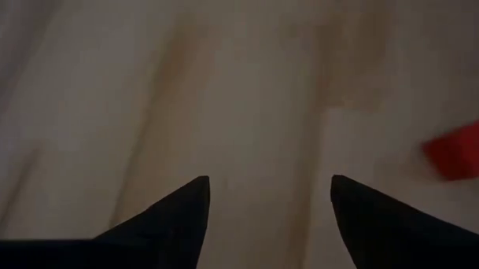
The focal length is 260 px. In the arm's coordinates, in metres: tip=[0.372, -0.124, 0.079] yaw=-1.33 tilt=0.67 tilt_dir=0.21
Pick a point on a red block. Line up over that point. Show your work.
Red block: pixel (459, 153)
Where the gripper would land: (261, 204)
Offset right in the image: about 0.126 m
Offset up in the image: about 0.029 m
Image right, in the arm's axes = (cos(yaw), sin(yaw)) = (cos(-1.33), sin(-1.33)) = (0.238, -0.971)
Image up, in the arm's axes = (-sin(yaw), cos(yaw)) = (0.971, 0.238)
Move = offset right * image right + offset up * image up = 0.126 * (0.238, -0.971) + 0.029 * (0.971, 0.238) = (0.058, -0.115) m
New position = tip + move = (0.372, -0.124) + (0.058, -0.115) = (0.430, -0.239) m
Length of the move = sqrt(0.058^2 + (-0.115)^2) = 0.129 m
Lined up before moving (within 0.02 m)? 0.129 >= 0.02, so no
